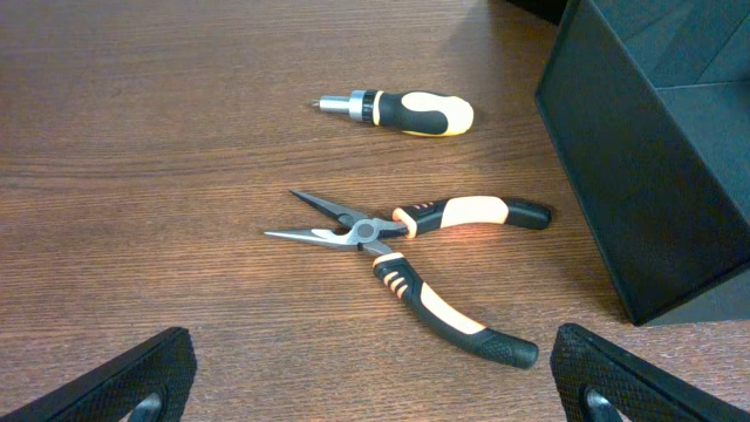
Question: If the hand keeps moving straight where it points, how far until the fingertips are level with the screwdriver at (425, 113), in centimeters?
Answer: 18.4cm.

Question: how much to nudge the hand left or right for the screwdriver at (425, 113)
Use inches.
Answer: 1.3in to the right.

